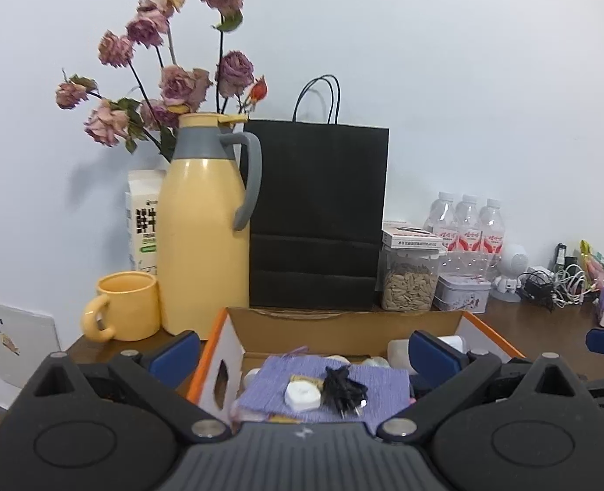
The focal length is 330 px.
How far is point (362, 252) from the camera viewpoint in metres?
0.57

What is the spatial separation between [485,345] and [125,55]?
692 mm

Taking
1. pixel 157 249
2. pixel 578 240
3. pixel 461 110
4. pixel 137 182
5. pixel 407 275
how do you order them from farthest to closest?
pixel 578 240, pixel 461 110, pixel 407 275, pixel 137 182, pixel 157 249

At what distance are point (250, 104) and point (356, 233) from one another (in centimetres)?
28.0

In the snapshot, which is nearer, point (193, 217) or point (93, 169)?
point (193, 217)

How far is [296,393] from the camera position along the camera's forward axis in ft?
0.78

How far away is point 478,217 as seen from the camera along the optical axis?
66.8 centimetres

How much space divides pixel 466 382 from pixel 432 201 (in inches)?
25.89

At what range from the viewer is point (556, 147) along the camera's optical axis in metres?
0.64

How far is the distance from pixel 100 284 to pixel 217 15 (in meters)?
0.59

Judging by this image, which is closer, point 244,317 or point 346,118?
point 244,317

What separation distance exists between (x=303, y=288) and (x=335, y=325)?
7.20 inches

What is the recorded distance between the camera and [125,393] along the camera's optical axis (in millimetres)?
76

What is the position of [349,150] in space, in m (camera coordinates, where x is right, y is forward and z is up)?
(0.080, 0.538, 0.162)

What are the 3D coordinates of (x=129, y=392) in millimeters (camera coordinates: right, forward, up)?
(-46, 72, -39)

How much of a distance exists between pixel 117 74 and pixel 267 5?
1.214 feet

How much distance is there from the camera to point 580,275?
61.6 cm

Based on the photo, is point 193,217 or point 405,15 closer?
point 193,217

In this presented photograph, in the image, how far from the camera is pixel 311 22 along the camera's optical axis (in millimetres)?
580

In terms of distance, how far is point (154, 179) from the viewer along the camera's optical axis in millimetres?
502

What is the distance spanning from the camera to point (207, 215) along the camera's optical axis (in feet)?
1.35

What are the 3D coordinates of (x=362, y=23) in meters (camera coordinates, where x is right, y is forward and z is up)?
(0.130, 0.581, 0.480)

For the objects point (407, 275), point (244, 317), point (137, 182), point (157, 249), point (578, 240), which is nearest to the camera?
point (244, 317)
